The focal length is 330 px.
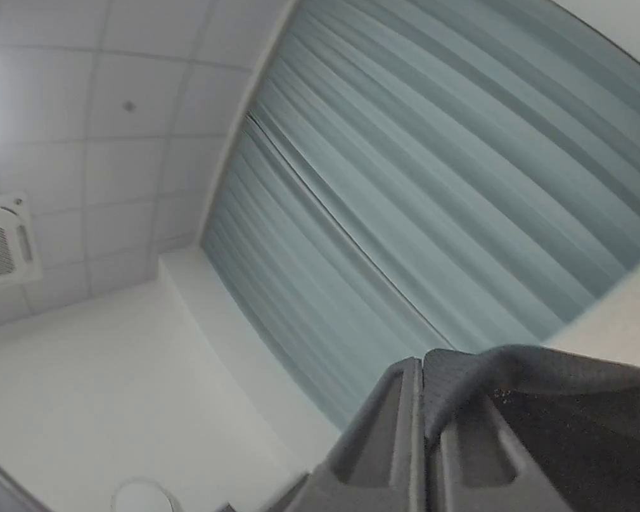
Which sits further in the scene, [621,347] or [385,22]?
[385,22]

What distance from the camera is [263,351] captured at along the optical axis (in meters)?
3.16

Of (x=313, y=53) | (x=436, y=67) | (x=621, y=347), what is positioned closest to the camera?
(x=621, y=347)

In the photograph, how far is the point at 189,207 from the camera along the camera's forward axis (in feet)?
10.12

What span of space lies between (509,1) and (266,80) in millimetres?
1769

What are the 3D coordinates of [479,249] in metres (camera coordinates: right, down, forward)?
(0.776, -0.011, 1.495)

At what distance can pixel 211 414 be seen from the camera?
2.94m

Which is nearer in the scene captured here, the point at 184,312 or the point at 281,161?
the point at 281,161

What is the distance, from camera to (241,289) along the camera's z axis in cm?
322.4

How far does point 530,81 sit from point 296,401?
2996 millimetres

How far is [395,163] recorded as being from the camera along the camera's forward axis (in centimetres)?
169.3

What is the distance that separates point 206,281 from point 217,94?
1831mm

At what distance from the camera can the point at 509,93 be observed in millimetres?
1171

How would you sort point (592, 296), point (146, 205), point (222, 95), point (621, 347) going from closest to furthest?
1. point (621, 347)
2. point (592, 296)
3. point (222, 95)
4. point (146, 205)

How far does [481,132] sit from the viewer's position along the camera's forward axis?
51.83 inches

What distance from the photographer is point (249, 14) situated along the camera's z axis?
1.84 meters

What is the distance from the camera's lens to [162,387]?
115.59 inches

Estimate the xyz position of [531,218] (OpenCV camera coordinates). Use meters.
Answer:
(0.945, -0.145, 1.270)

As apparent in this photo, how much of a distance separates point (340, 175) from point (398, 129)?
0.49m

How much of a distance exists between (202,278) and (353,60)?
2.55 m

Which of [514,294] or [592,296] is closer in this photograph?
[592,296]

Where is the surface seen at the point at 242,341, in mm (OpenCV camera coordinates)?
(-731, 789, 3143)

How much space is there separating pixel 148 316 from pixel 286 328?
58.32 inches
